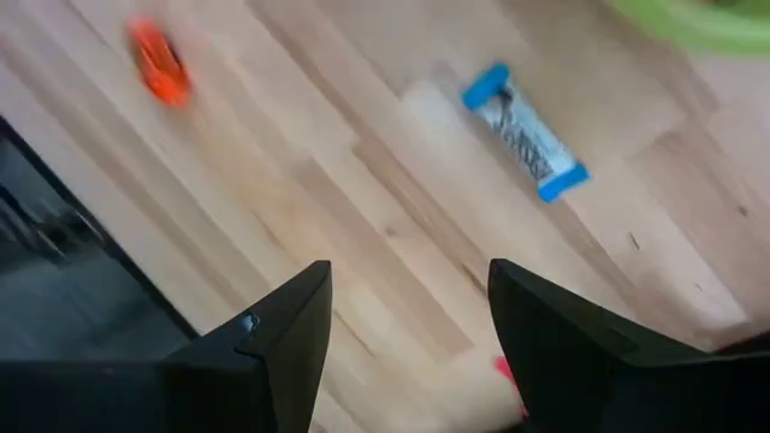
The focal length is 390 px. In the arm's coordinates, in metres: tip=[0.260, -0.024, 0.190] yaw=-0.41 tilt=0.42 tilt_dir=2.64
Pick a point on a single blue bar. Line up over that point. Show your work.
Single blue bar: pixel (526, 134)
Going straight down, the gripper lands at: (507, 163)
Offset right in the picture: about 0.011 m
Offset up in the picture: about 0.022 m
Picture right, in the arm's axes = (cos(yaw), sin(yaw)) = (cos(-0.41), sin(-0.41)) = (0.917, -0.399)
Picture up, in the arm's axes = (-sin(yaw), cos(yaw)) = (0.399, 0.917)
Move = offset right * picture right + offset up * picture up = 0.011 * (0.917, -0.399) + 0.022 * (0.399, 0.917) = (0.019, 0.016) m
Target = tip + move = (0.260, -0.024) + (0.019, 0.016) = (0.279, -0.008) m
Distance to move = sqrt(0.019^2 + 0.016^2) = 0.025 m
Already lined up (within 0.02 m)? 0.025 >= 0.02, so no
